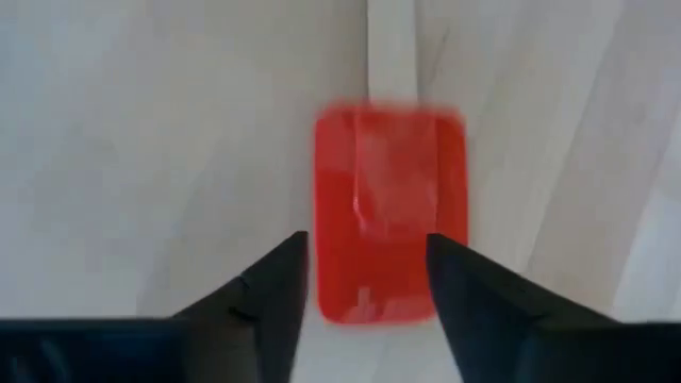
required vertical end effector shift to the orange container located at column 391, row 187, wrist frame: up 1.6 cm
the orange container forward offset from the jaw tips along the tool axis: 1.4 cm
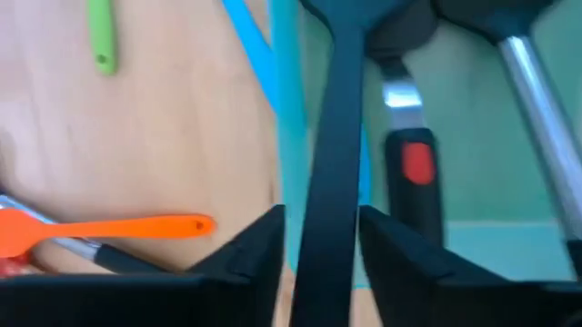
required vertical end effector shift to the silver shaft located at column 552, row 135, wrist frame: up 2.0 cm
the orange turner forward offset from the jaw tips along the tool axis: 10.7 cm
